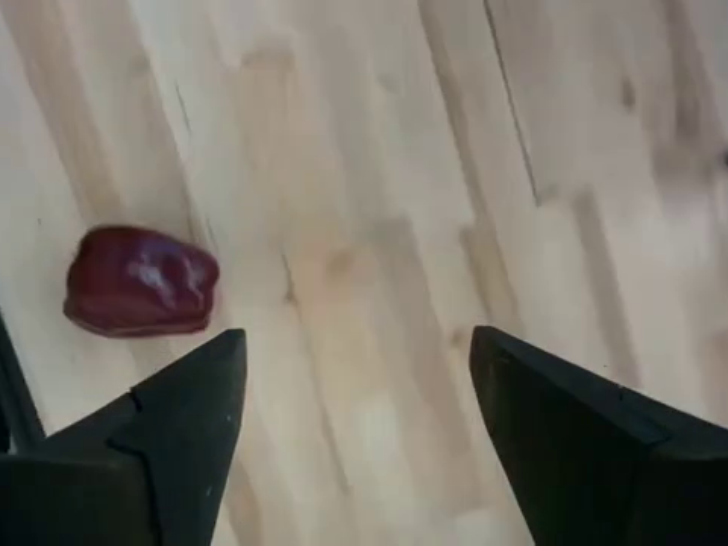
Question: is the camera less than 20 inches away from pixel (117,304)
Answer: yes

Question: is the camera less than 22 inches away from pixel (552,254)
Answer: yes

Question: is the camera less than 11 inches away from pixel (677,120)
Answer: no

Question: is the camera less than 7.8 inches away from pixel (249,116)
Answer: no

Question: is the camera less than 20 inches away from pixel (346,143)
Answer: yes

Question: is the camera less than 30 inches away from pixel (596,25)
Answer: yes

